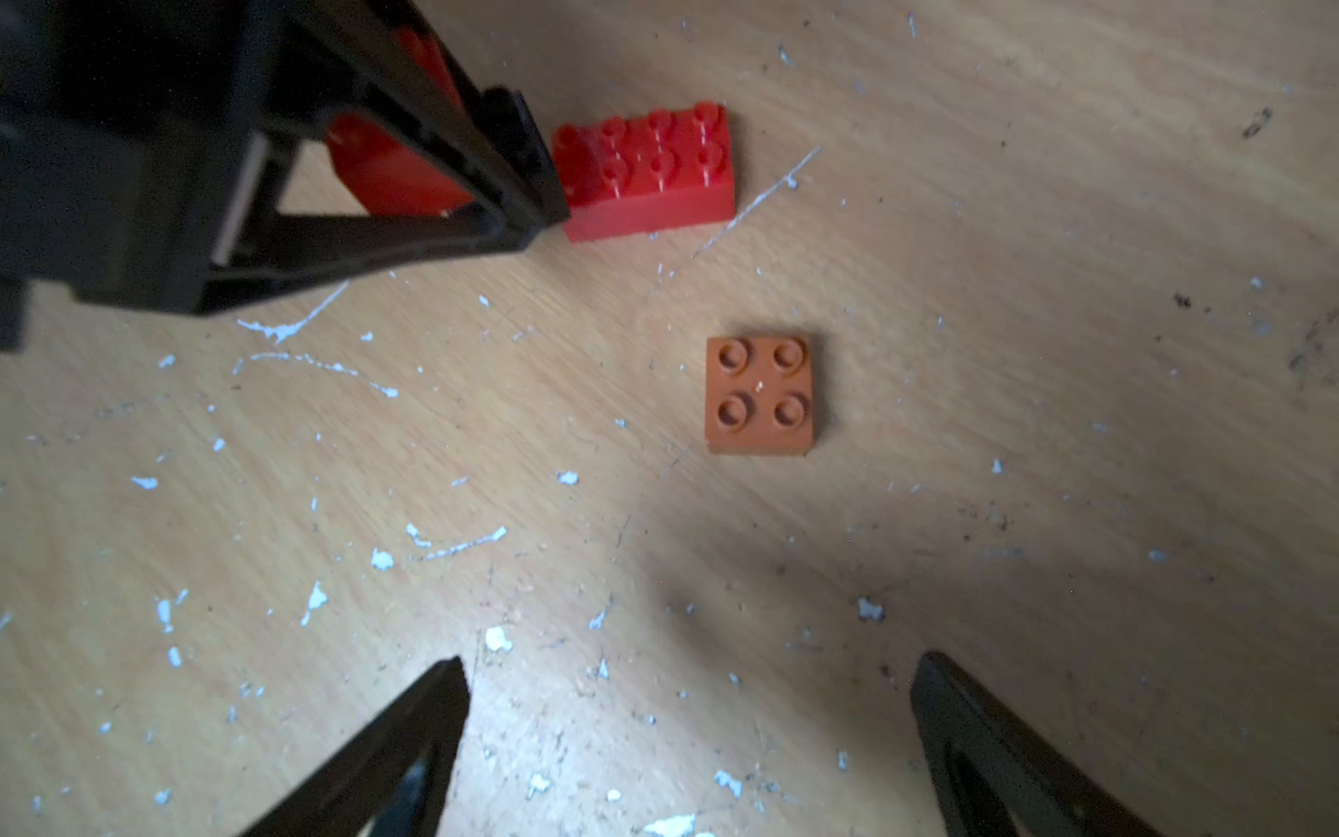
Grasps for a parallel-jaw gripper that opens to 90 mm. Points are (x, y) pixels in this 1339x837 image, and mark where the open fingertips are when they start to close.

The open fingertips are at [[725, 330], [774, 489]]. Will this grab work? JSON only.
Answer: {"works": true}

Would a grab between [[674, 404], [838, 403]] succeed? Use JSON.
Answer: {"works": true}

